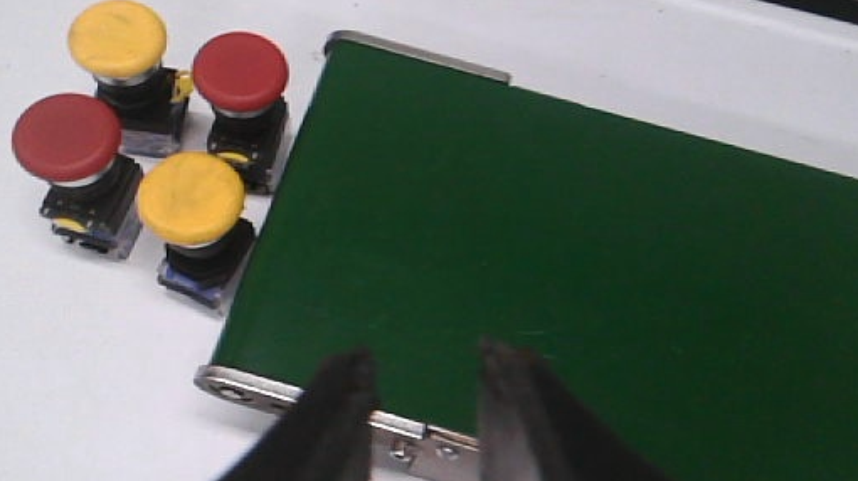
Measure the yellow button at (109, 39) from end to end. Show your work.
Actual size ≈ 3.7 cm
Edge pixels: (68, 39), (165, 39)
Size in pixels = 165 - 68 = 97 px
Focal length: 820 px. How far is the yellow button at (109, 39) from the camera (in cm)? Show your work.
Distance from the camera = focal length · actual size / size in pixels = 820 · 3.7 / 97 = 31.3 cm
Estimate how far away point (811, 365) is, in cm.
30.7
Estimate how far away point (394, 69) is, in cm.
34.5
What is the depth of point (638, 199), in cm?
33.1
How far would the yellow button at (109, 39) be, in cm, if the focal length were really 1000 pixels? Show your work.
Distance from the camera = focal length · actual size / size in pixels = 1000 · 3.7 / 97 = 38.1 cm
